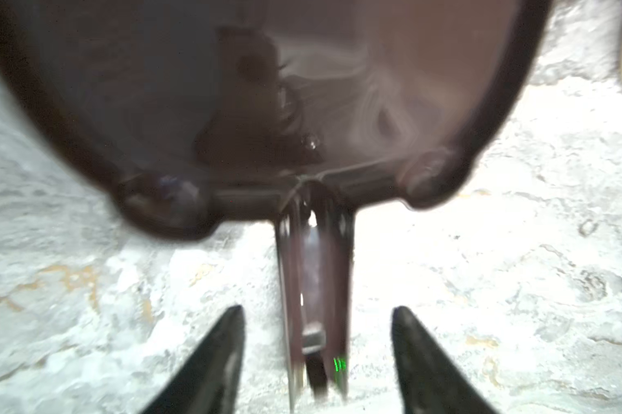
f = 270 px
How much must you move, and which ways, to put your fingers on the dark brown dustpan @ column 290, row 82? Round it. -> 1 centimetre left, 7 centimetres up and 4 centimetres forward
